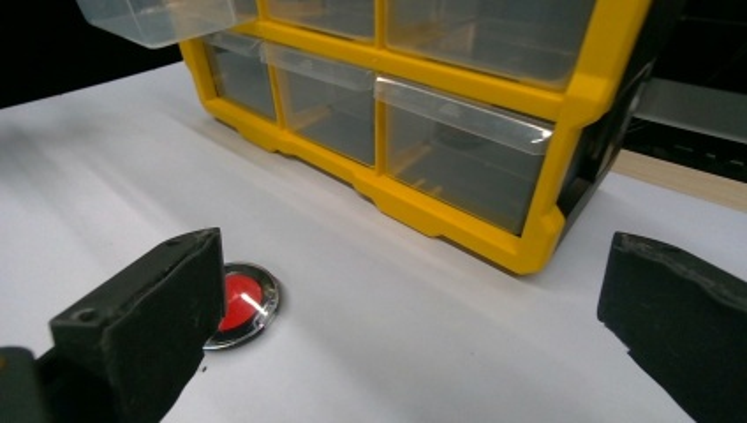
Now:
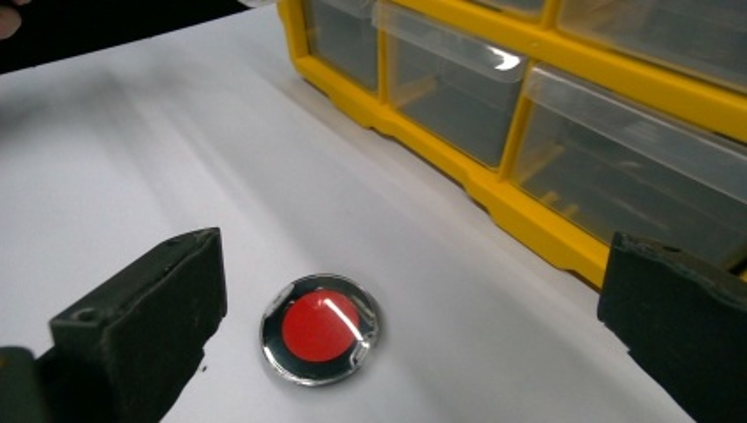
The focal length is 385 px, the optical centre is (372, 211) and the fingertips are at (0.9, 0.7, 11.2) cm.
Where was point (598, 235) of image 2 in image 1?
[457, 205]
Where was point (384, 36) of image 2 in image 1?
[274, 70]
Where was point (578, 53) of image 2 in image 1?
[402, 62]
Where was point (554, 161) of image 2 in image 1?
[423, 157]
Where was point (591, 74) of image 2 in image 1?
[414, 76]
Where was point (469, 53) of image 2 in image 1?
[335, 73]
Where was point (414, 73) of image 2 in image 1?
[308, 102]
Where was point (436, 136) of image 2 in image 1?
[327, 149]
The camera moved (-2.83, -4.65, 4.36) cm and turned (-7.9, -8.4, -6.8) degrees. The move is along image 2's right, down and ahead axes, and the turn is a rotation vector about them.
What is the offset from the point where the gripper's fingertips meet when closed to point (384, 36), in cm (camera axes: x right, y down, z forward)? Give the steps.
In image 1: (274, 70)
Lens distortion: small
Without the rotation = (274, 70) rotated by (7.9, 8.4, 6.8) degrees = (349, 3)
Shift in x = 349 - 384 = -35 px
Pixels from centre = 349 - 372 = -23 px
Depth = (focal length · move right - pixels from centre · move ahead) / shift = (385 · (-2.83) - (-23) · 4.36) / (-35) = (-1089.55 - (-100.28)) / (-35) = -989.27 / (-35) = 28.3 cm
Right of the camera = (x - centre x) · depth / focal length = (384 - 372) · 28.3 / 385 = 0.9 cm
Down from the camera = (y - centre y) · depth / focal length = (36 - 211) · 28.3 / 385 = -12.9 cm
Offset = (right, down, depth) - fingertips = (0.9, -12.9, 28.3) - (0.9, 0.7, 11.2) = (0.0, -13.6, 17.1) cm
Would the fingertips close on that exact spot? no
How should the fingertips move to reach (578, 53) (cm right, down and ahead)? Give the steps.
In image 1: (402, 62)
Lens distortion: small
Without the rotation = (402, 62) rotated by (7.9, 8.4, 6.8) degrees = (487, 1)
Shift in x = 487 - 578 = -91 px
Pixels from centre = 487 - 372 = 115 px
Depth = (focal length · move right - pixels from centre · move ahead) / shift = (385 · (-2.83) - 115 · 4.36) / (-91) = (-1089.55 - 501.4) / (-91) = -1590.95 / (-91) = 17.5 cm
Right of the camera = (x - centre x) · depth / focal length = (578 - 372) · 17.5 / 385 = 9.4 cm
Down from the camera = (y - centre y) · depth / focal length = (53 - 211) · 17.5 / 385 = -7.2 cm
Offset = (right, down, depth) - fingertips = (9.4, -7.2, 17.5) - (0.9, 0.7, 11.2) = (8.5, -7.9, 6.3) cm
Would the fingertips close on that exact spot? no
